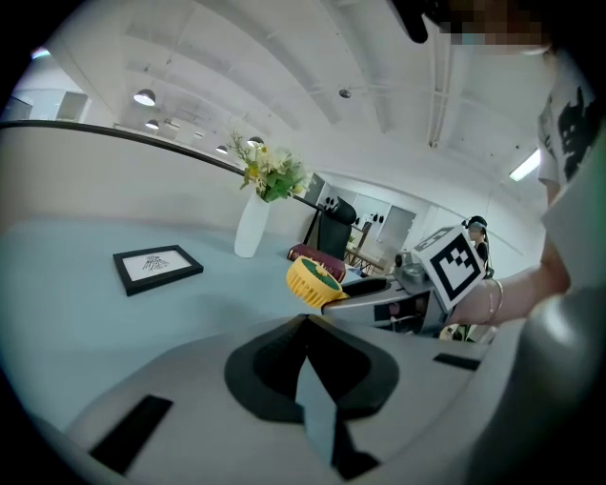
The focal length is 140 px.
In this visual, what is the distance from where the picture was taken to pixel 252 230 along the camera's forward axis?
0.392 metres

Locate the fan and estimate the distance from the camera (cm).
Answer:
(310, 280), 15.9 cm

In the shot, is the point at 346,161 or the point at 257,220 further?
the point at 346,161

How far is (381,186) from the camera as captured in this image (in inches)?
115.48

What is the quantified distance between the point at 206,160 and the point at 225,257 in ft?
1.182

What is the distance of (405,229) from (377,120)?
309.1cm

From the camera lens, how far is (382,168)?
2842 millimetres

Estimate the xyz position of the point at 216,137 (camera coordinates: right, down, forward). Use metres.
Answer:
(-3.521, -4.309, 4.592)

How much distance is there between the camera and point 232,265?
1.122 ft

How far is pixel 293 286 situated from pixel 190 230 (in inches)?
18.01

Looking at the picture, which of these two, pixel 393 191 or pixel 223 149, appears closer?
pixel 393 191

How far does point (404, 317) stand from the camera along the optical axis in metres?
0.126

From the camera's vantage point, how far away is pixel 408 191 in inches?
100.76

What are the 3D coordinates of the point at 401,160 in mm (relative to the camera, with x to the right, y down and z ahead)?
(2215, -1850, 2607)

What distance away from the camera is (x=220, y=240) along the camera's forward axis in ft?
1.480

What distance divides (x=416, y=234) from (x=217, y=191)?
14.723ft

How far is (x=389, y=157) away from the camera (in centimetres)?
275.0
